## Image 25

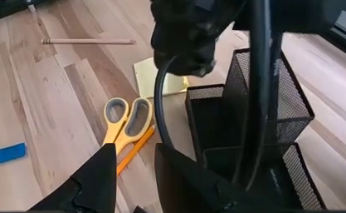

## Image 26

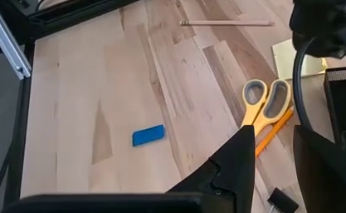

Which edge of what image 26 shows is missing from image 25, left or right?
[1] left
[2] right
1
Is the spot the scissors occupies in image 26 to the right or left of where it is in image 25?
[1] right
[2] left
1
